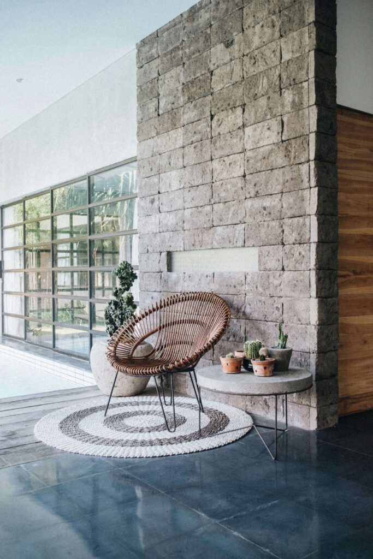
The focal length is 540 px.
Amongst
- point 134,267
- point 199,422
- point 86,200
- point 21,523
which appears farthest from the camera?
point 86,200

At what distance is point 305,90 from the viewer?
3438 mm

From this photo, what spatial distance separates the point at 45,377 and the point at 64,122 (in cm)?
322

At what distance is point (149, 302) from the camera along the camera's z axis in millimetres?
4883

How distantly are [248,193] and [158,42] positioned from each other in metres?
1.88

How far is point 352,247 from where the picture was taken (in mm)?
3742

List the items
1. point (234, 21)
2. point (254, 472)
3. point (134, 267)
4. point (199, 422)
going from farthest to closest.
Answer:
point (134, 267)
point (234, 21)
point (199, 422)
point (254, 472)

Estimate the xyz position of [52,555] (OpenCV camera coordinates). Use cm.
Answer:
(-49, 100, 195)

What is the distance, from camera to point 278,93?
363 centimetres

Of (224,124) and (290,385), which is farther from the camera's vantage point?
(224,124)

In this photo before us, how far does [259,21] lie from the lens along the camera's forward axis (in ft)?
12.3

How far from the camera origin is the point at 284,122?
3.59m

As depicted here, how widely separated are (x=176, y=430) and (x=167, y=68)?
10.1 feet

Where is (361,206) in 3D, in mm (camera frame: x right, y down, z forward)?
(1243, -517, 3812)

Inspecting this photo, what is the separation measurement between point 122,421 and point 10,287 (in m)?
6.09

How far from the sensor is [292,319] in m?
3.54

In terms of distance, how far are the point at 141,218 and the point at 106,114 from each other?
5.22ft

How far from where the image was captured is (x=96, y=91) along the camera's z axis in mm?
6051

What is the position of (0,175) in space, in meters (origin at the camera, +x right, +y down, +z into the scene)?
(-3.05, -1.70, 8.80)

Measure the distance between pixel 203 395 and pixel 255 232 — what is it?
141cm

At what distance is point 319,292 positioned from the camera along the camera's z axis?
3.38 metres

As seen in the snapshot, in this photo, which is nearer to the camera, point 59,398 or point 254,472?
point 254,472

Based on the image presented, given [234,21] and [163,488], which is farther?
[234,21]
